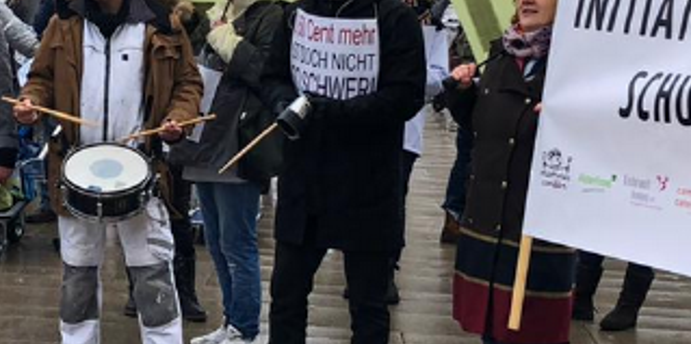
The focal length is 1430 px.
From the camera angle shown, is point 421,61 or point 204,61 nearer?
point 421,61

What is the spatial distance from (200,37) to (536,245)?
130 inches

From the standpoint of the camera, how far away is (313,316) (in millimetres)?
8071

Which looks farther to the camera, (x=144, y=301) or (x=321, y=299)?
(x=321, y=299)

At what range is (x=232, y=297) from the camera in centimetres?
702

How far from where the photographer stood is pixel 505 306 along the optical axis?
16.7 feet

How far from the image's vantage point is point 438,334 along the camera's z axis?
7802 mm

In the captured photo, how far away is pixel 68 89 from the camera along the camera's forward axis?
6088mm

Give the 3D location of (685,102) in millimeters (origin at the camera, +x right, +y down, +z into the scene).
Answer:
(1090, -222, 4593)

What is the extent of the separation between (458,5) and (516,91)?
5.41 ft

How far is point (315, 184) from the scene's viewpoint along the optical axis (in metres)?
5.59

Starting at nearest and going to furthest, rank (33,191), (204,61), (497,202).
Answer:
(497,202) < (204,61) < (33,191)

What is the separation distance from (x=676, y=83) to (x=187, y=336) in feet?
11.8

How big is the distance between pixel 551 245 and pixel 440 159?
42.2ft

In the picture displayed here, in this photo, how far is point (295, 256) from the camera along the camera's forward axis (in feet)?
18.8

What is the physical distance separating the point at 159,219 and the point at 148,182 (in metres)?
0.31

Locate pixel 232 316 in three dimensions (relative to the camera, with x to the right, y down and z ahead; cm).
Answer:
(-55, 71, 701)

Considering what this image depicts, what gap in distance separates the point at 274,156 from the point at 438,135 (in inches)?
599

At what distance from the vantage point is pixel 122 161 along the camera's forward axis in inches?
232

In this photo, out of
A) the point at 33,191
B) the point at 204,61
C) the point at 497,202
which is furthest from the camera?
the point at 33,191

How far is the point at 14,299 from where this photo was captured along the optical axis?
8.05 m

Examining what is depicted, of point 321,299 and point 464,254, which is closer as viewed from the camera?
point 464,254

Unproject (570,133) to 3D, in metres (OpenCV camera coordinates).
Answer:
(0.78, -0.13, 4.94)
